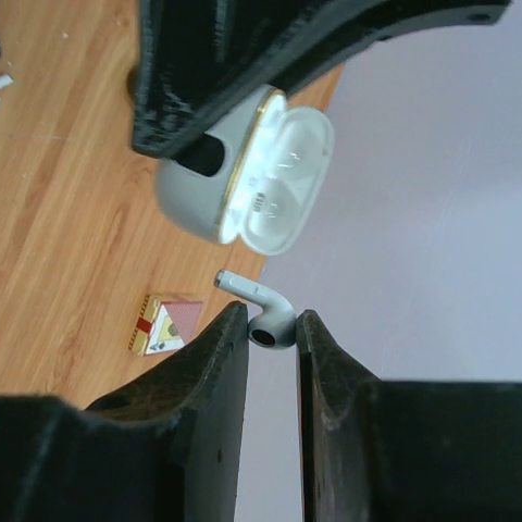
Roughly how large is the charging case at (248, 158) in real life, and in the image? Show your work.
Real size ≈ 5.1 cm
Edges: (208, 240), (281, 93)
Size in the image = √((281 - 208)² + (240 - 93)²) = 164 px
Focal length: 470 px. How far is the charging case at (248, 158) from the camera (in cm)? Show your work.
Depth = focal length · real size / size in the image = 470 · 5.1 / 164 = 14.6 cm
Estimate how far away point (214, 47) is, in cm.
12.8
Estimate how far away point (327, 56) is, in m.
0.151
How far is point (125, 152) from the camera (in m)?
0.418
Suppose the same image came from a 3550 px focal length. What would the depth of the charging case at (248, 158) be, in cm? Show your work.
Depth = focal length · real size / size in the image = 3550 · 5.1 / 164 = 110.4 cm
